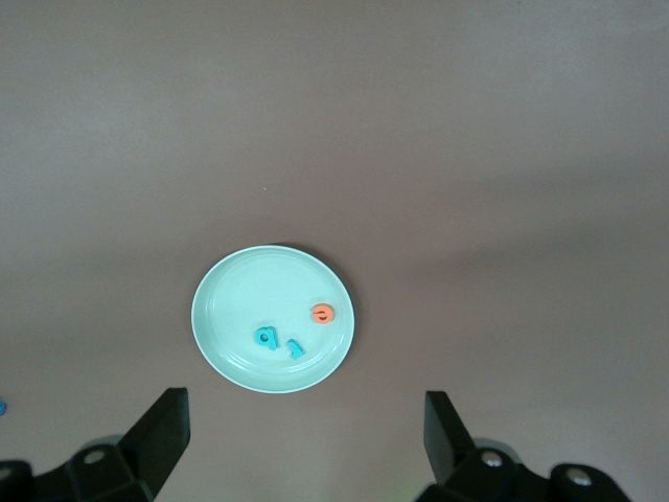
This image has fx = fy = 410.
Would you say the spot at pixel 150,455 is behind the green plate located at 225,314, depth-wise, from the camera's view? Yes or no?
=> No
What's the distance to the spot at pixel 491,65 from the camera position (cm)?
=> Roughly 42.8 centimetres from the viewpoint.
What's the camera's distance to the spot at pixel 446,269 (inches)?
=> It's roughly 19.5 inches from the lens.
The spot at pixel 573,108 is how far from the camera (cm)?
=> 44.0 centimetres, roughly.
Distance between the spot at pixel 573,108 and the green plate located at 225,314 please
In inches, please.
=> Just about 18.5 inches.
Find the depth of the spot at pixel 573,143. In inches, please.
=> I'd say 17.8 inches.
